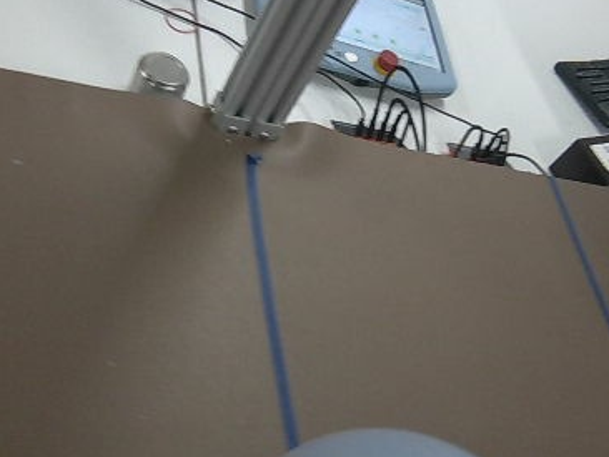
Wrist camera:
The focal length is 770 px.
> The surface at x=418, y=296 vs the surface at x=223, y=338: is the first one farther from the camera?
Yes.
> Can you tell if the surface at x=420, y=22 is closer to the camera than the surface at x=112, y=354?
No.
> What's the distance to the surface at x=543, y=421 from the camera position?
0.639 m.
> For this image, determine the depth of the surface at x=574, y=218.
0.814 m.
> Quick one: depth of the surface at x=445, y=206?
0.733 m.
